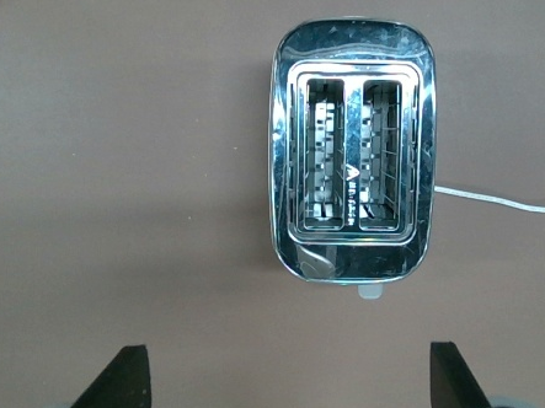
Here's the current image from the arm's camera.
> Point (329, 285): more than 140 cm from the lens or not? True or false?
false
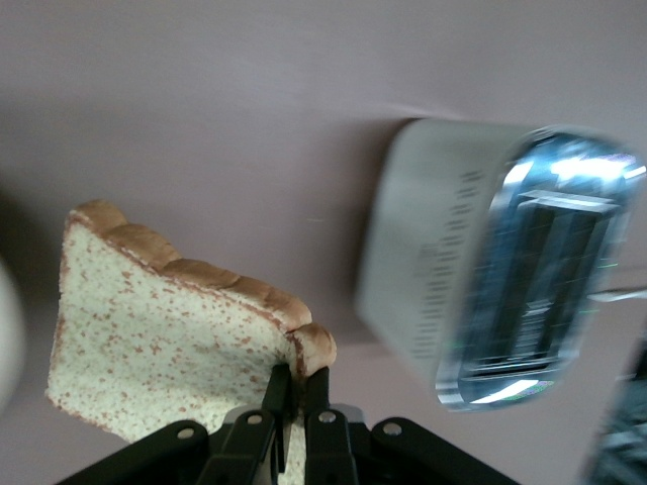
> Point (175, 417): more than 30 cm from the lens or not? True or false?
false
